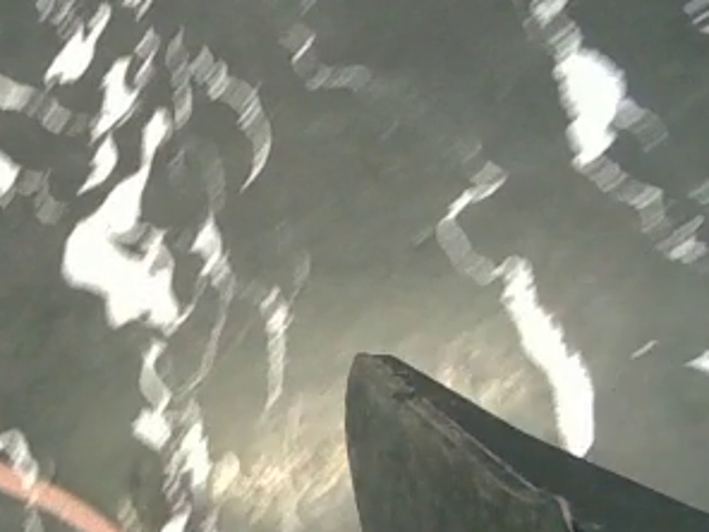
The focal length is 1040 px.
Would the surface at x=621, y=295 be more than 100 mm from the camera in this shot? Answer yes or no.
yes

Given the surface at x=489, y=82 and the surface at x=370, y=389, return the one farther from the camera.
the surface at x=489, y=82

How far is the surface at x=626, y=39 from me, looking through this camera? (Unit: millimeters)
approximately 281 mm

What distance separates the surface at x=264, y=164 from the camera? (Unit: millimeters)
approximately 278 mm

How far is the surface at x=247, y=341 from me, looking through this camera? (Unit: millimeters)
approximately 268 mm

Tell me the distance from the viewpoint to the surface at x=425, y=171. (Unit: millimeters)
approximately 276 mm

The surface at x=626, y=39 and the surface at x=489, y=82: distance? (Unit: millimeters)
approximately 34 mm

